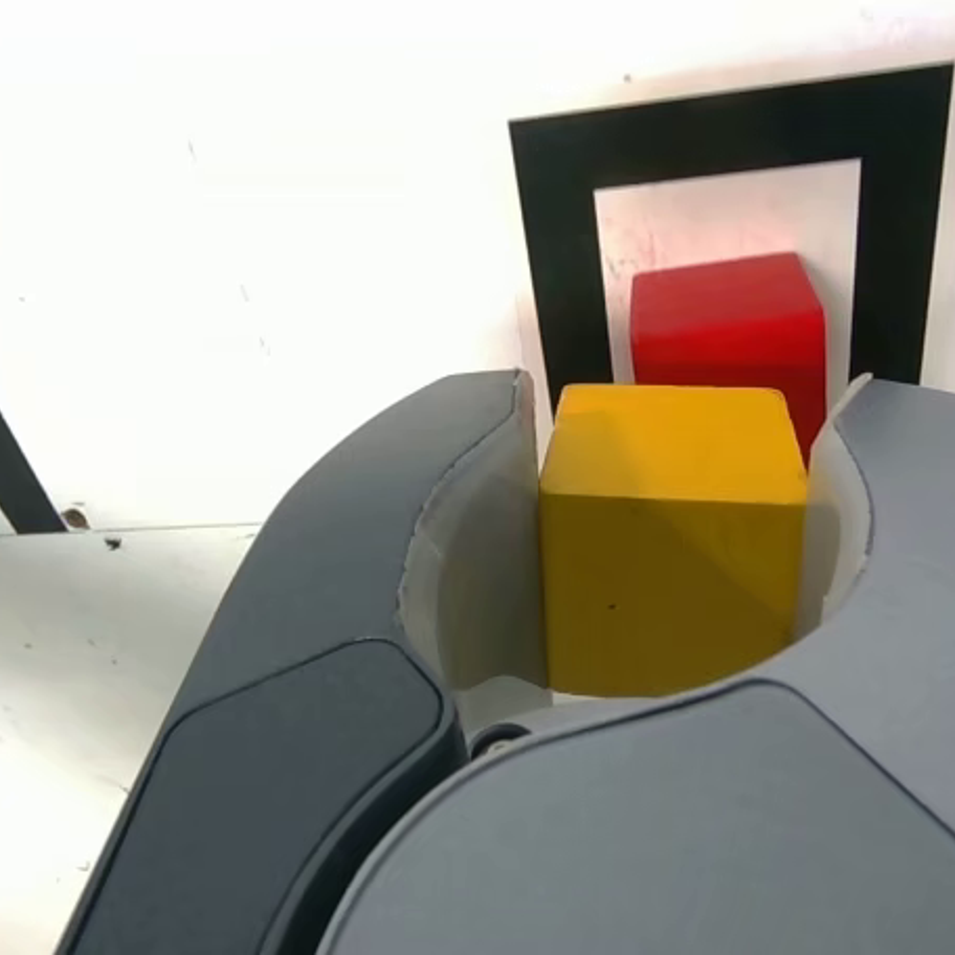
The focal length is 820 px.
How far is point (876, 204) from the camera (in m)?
0.190
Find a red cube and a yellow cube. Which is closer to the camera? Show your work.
Red cube: pixel (736, 321), depth ~ 17.0 cm
Yellow cube: pixel (675, 484), depth ~ 12.1 cm
Comparison: 12.1 < 17.0
Closer: yellow cube
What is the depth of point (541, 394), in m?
0.226
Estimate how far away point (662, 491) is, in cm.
12.0
